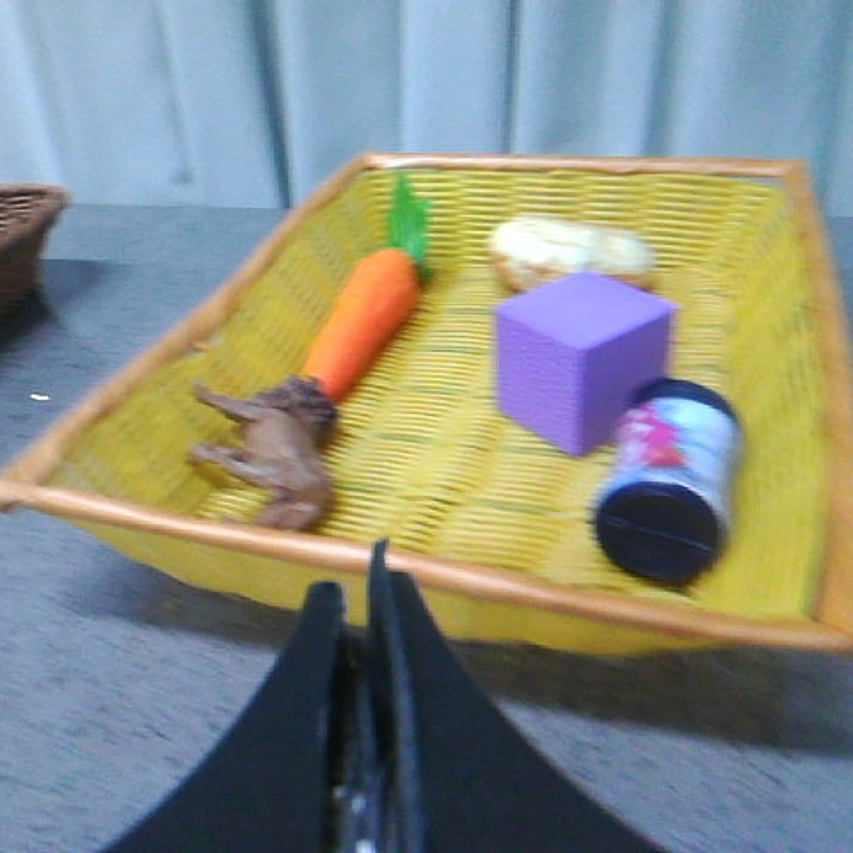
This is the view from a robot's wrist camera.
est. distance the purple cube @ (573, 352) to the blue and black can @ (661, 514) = 93 mm
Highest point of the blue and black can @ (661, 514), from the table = 55 mm
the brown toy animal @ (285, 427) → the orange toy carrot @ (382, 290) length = 148 mm
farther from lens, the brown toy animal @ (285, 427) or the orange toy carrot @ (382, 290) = The orange toy carrot
